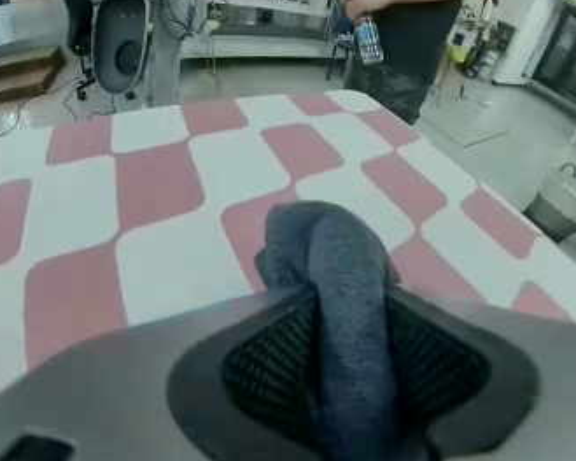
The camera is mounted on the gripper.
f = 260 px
| 3D dist pixel (475, 102) to the grey cloth located at (316, 246) | 4.1 metres |
| 3D dist pixel (226, 267) to pixel (317, 56) | 3.1 metres |
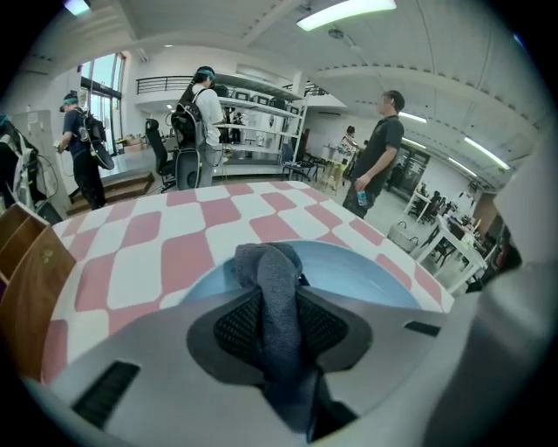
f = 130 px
| 3D dist pixel (374, 216) to the cloth located at (277, 293) | 3.2 metres |
| 3D dist pixel (239, 200) to pixel (221, 117) | 1.3 metres |
